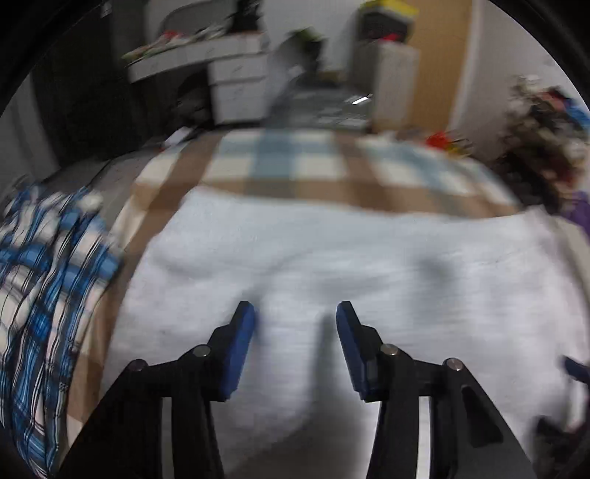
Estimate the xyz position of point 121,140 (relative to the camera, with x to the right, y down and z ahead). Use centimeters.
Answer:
(-128.3, -82.0, 117.1)

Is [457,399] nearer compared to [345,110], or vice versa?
[457,399]

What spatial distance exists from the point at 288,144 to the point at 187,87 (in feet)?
5.200

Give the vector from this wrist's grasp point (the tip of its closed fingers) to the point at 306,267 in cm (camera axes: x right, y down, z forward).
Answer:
(0.8, -2.4, 1.0)

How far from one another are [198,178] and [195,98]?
1.468 meters

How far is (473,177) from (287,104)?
1.078 metres

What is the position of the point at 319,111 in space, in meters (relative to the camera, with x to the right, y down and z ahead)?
(0.145, -0.773, 1.094)

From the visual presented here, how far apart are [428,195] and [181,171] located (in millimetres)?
340

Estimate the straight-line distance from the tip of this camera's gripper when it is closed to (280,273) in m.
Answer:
0.023

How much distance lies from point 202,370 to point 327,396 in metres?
0.065

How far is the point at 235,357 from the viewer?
0.077 meters

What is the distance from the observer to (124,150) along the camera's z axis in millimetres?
1239

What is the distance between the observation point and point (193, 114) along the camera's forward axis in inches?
49.01

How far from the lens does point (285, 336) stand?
112 millimetres

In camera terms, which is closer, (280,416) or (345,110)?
(280,416)

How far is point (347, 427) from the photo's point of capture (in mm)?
84

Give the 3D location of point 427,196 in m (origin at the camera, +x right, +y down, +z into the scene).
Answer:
(0.181, -0.073, 0.263)

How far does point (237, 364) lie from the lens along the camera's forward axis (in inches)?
3.02

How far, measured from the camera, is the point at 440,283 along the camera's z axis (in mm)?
137

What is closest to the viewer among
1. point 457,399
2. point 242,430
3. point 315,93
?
point 457,399

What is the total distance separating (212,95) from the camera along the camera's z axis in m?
1.200

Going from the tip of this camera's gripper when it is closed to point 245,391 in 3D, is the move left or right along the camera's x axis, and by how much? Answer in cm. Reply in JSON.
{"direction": "left", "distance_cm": 2.4}

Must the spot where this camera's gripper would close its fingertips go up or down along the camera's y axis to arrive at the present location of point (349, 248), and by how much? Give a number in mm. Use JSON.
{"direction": "up", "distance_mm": 36}

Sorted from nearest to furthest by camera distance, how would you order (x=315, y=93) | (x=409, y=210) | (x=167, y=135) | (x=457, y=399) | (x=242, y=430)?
1. (x=457, y=399)
2. (x=242, y=430)
3. (x=409, y=210)
4. (x=315, y=93)
5. (x=167, y=135)

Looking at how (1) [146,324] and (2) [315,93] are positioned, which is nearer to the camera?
(1) [146,324]

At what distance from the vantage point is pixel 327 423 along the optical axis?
3.37 inches

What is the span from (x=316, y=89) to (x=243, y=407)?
55.87 inches
